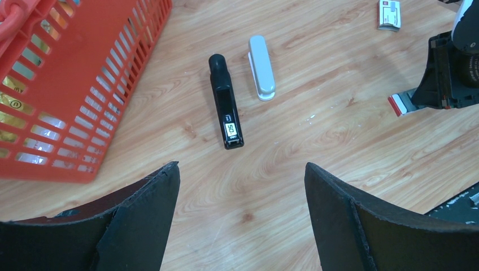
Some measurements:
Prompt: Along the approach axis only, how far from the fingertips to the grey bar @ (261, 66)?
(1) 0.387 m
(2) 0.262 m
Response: (2) 0.262 m

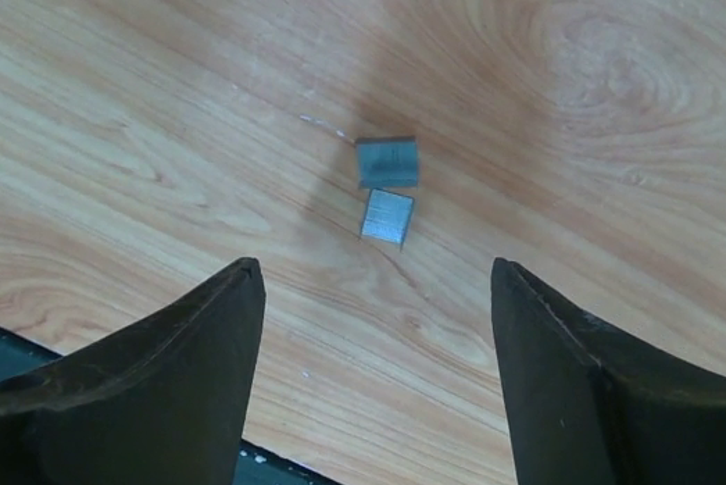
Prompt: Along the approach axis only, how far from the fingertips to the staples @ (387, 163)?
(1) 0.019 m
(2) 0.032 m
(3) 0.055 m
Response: (2) 0.032 m

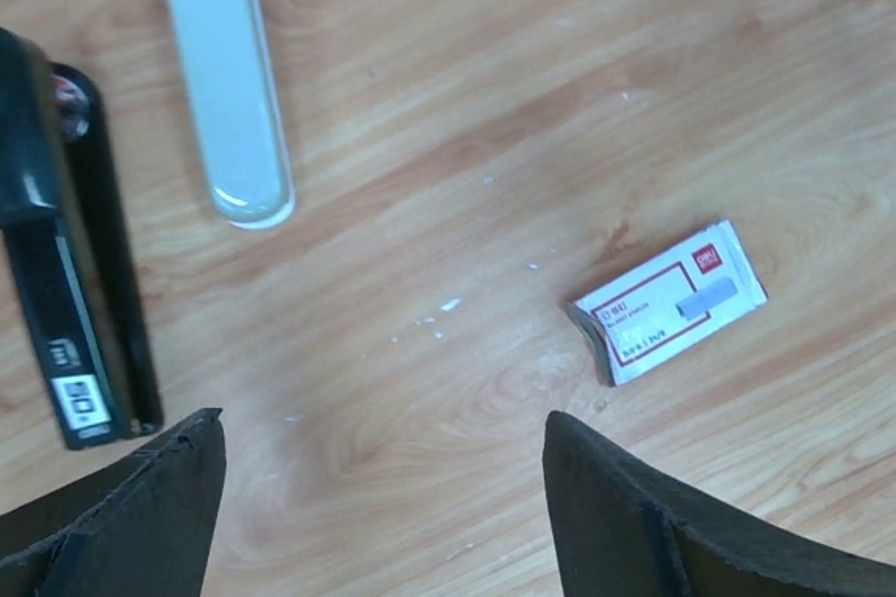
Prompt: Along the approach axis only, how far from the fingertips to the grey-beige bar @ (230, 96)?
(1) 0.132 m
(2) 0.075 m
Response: (1) 0.132 m

